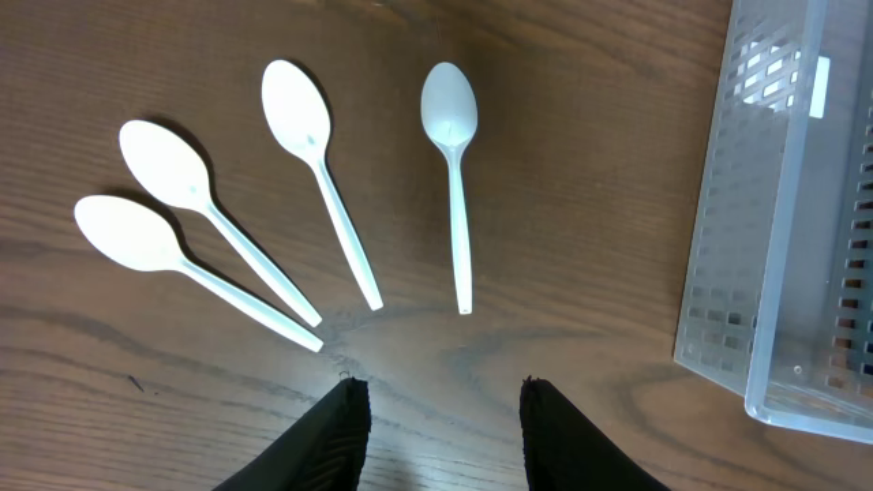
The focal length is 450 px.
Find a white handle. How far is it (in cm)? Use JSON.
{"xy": [255, 258], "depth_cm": 28.4}
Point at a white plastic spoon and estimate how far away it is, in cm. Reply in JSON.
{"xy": [168, 168], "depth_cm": 27.8}
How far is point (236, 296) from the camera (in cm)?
28.2
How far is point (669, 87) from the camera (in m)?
0.310
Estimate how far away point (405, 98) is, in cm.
29.7
